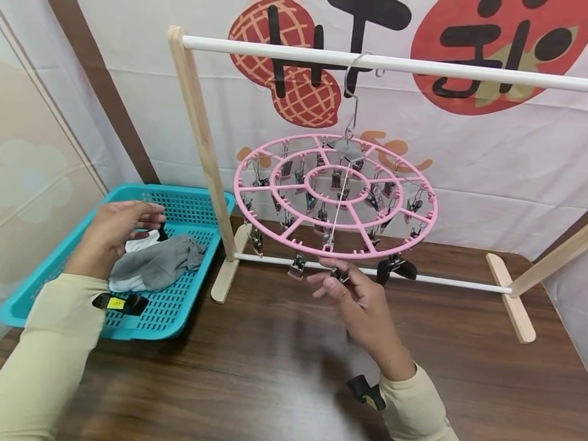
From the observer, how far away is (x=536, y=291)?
1.979 ft

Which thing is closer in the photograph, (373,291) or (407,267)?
(373,291)

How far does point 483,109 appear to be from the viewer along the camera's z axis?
1.523 ft

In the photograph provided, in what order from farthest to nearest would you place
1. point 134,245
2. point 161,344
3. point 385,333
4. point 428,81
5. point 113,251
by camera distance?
point 134,245, point 161,344, point 428,81, point 113,251, point 385,333

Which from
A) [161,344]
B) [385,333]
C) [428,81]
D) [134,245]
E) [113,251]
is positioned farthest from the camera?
[134,245]

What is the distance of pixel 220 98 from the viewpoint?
0.51m

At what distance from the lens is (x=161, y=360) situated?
499 mm

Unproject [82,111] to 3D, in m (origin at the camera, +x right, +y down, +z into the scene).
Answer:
(-0.393, -0.226, 0.574)

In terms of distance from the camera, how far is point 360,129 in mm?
534

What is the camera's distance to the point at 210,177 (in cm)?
44.6

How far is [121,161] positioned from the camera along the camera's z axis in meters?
0.67

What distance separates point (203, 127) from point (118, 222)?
0.570 feet

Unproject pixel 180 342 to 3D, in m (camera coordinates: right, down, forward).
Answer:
(-0.193, 0.232, 0.517)

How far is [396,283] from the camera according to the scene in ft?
2.12

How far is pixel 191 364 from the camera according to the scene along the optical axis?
0.49m

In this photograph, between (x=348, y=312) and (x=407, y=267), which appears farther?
(x=407, y=267)

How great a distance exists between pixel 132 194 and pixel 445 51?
66.5cm

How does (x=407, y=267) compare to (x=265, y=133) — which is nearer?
(x=407, y=267)

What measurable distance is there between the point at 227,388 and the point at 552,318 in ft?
2.08

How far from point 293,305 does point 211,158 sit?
1.113ft

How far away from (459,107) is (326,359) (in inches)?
20.52

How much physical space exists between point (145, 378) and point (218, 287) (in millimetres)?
190

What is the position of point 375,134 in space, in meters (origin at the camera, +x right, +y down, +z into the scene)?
(0.151, -0.175, 0.533)
